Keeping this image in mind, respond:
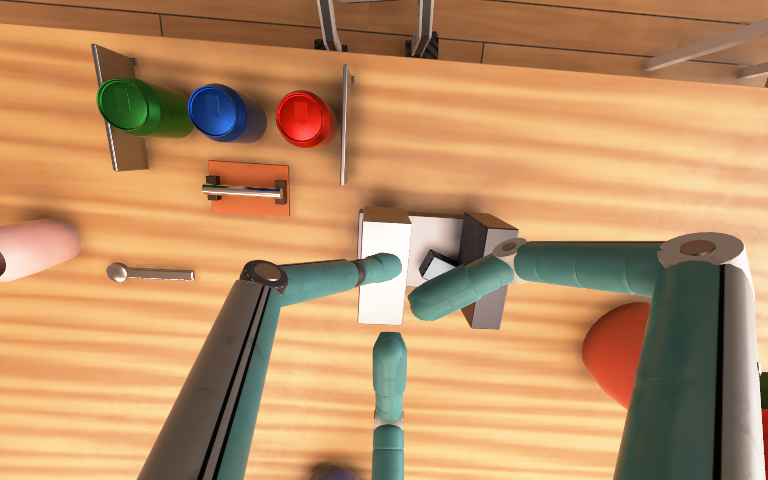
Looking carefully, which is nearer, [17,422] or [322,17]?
[17,422]

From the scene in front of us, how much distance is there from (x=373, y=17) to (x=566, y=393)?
49.52 inches

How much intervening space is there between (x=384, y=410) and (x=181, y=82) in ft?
1.661

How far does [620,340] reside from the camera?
497 mm

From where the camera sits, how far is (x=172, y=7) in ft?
3.428

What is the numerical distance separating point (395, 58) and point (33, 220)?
23.28 inches

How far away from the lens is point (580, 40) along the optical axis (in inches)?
43.70

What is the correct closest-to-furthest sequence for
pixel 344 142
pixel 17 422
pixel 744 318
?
pixel 744 318 → pixel 344 142 → pixel 17 422

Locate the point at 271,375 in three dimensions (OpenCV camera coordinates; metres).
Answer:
(-0.212, 0.255, 0.568)

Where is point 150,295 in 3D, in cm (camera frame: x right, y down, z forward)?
(-39.9, 9.5, 51.5)

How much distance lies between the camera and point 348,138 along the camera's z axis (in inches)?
17.25

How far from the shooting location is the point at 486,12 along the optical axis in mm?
1077

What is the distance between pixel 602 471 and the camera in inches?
26.09

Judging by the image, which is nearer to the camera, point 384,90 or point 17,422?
point 384,90

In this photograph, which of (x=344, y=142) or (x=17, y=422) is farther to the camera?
(x=17, y=422)

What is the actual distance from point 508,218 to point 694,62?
52.33 inches

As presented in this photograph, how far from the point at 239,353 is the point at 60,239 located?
1.966 feet

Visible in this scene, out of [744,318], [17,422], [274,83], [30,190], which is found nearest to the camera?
[744,318]

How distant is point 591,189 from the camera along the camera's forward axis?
1.595 ft

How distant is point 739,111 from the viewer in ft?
1.506

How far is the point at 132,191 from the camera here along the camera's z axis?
0.466m

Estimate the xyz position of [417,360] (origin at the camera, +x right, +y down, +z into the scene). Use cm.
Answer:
(6.3, 22.7, 56.8)

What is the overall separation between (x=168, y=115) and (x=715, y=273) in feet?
1.587
